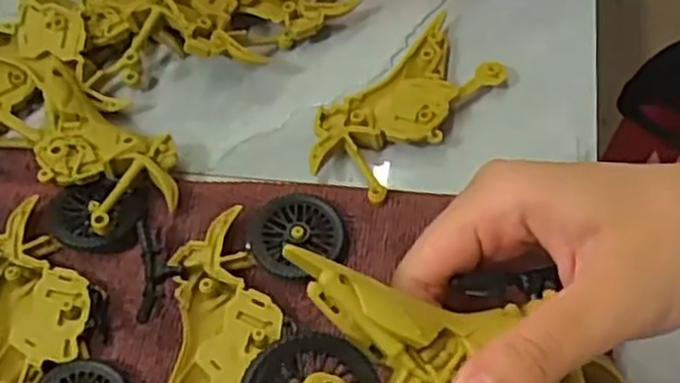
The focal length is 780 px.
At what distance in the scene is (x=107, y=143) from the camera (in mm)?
336

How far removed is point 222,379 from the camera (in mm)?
288

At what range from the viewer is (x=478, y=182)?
0.231 meters

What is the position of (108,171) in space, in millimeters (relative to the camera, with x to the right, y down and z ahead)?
(-98, -8, 334)

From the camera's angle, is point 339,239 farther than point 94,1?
No

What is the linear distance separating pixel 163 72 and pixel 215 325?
0.144 m

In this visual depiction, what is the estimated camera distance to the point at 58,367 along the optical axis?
0.294 metres

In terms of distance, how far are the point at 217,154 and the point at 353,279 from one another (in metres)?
0.162

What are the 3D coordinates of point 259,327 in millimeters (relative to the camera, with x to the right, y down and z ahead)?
(-30, 51, 297)

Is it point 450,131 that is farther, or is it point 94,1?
point 94,1

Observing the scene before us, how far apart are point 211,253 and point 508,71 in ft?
0.524

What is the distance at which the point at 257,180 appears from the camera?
34.1cm

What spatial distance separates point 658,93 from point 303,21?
41.0cm

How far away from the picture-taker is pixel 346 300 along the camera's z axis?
0.680 ft

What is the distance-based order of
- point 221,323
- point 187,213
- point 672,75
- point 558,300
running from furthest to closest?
point 672,75 > point 187,213 > point 221,323 > point 558,300

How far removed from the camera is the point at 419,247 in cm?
22.9

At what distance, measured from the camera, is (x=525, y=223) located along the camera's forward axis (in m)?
0.220

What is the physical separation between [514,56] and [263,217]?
0.144m

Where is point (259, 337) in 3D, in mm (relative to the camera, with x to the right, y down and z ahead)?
(-30, 55, 294)

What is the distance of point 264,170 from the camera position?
0.351m

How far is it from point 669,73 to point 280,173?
0.451 meters

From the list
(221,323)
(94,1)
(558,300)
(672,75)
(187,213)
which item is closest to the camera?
(558,300)
